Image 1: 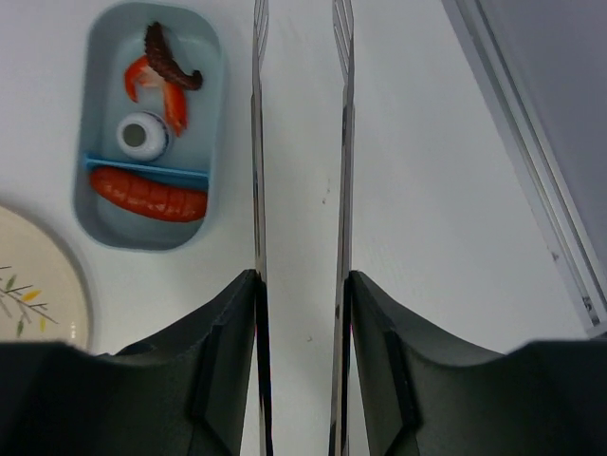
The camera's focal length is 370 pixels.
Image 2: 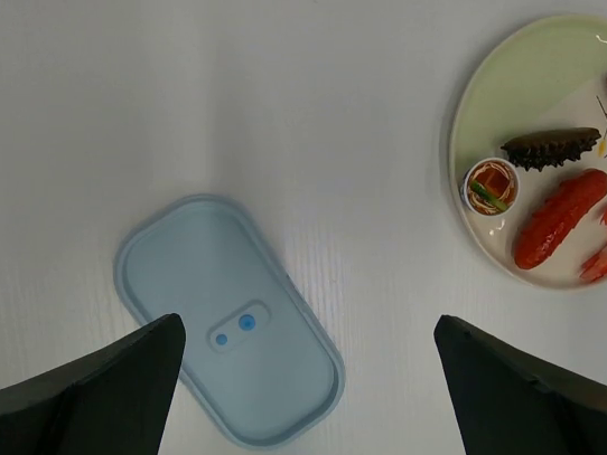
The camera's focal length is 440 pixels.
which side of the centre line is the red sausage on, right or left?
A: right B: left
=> A
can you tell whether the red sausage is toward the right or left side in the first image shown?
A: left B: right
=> A
